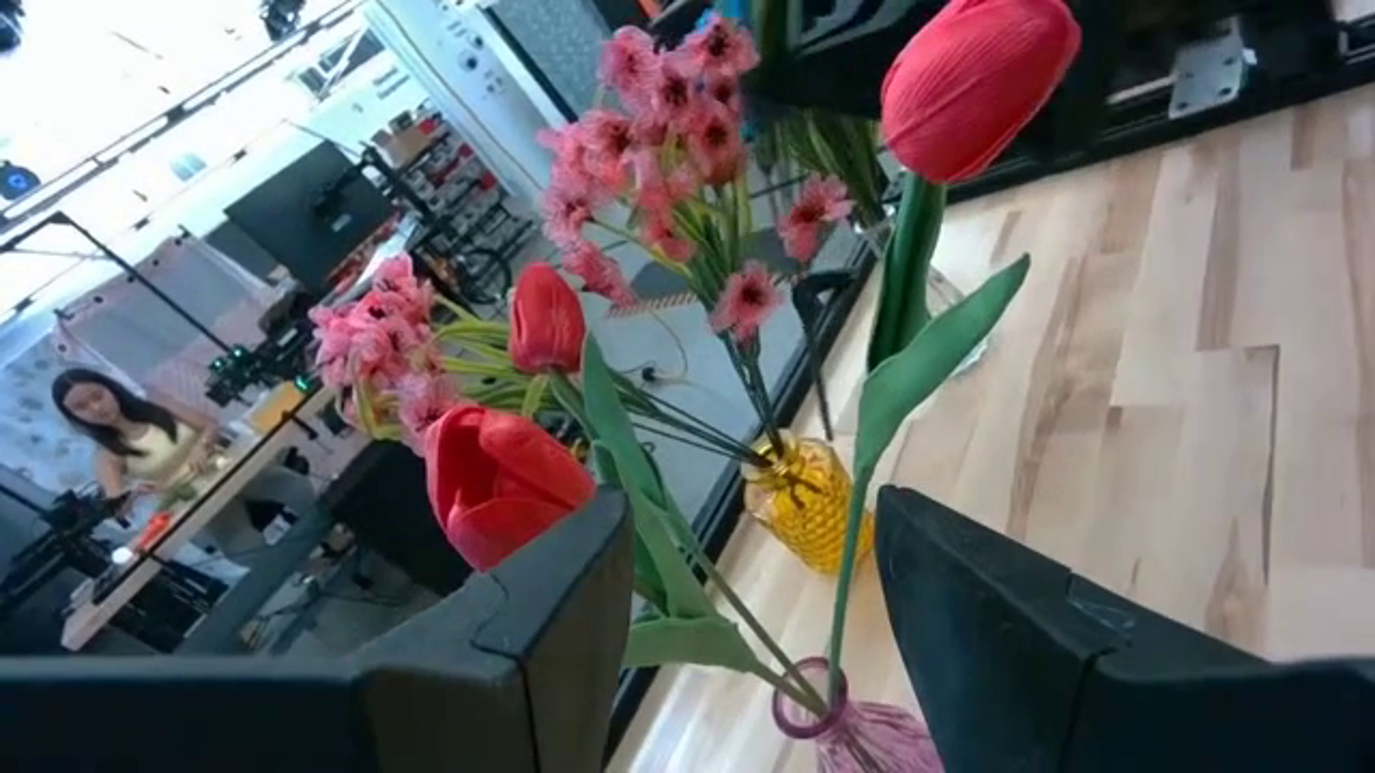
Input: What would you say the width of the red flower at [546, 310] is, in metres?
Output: about 0.027 metres
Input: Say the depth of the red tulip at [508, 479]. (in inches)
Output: about 5.1 inches
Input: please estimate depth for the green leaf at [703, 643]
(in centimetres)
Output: about 20.5 centimetres
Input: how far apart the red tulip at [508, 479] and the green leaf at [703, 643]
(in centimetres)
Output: about 10.1 centimetres
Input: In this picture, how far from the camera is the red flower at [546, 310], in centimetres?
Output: about 27.2 centimetres
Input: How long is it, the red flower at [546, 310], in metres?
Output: about 0.042 metres
